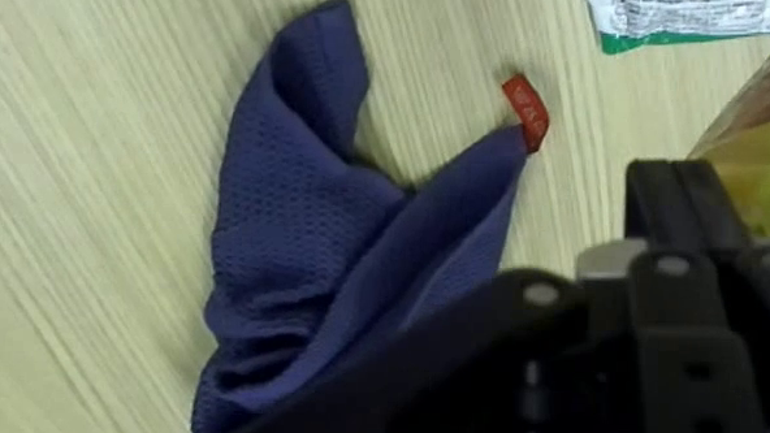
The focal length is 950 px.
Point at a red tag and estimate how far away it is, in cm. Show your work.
Location: (518, 89)
Edge pixels: (515, 76), (541, 141)
Size in pixels = √((541 − 515)² + (141 − 76)²) = 70 px
Actual size ≈ 3.3 cm
Distance from the camera = focal length × actual size / size in pixels = 950 × 3.3 / 70 = 44.8 cm
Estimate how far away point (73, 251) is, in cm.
47.3
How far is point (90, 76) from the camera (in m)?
0.423
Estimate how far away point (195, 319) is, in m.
0.506
